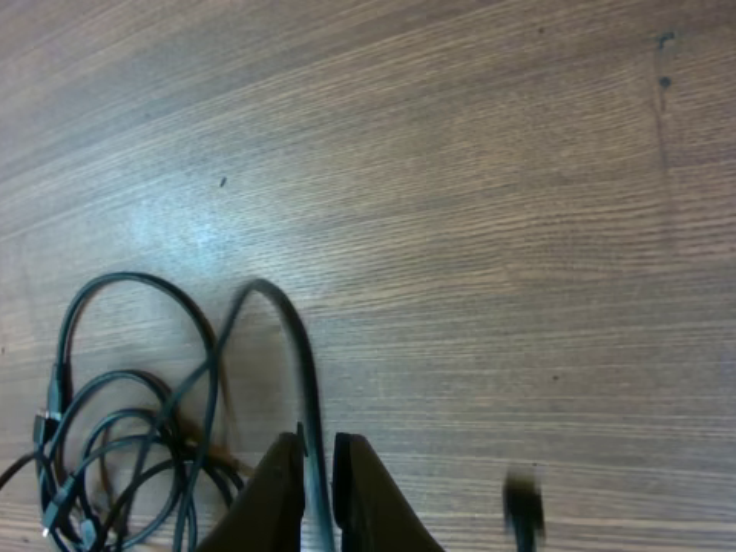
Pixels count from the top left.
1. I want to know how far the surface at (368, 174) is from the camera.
11 in
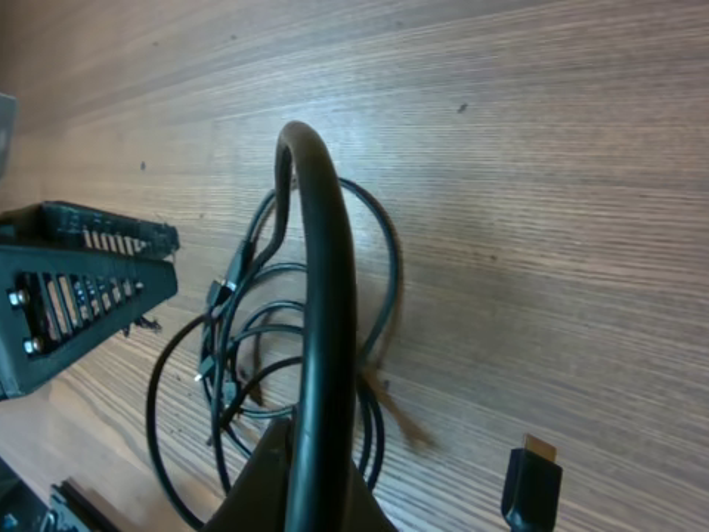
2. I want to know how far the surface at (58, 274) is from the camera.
7 in
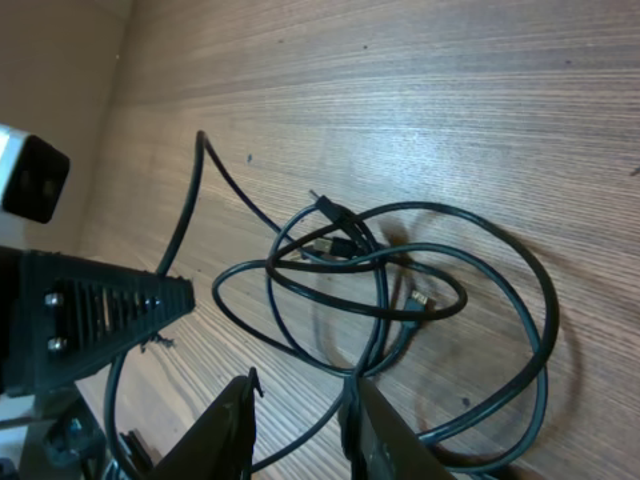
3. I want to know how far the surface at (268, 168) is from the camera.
18 in
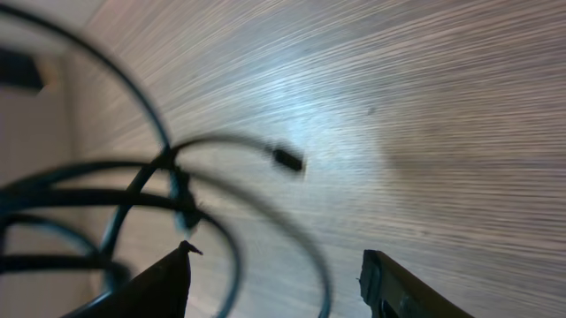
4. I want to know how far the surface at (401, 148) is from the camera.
8 in
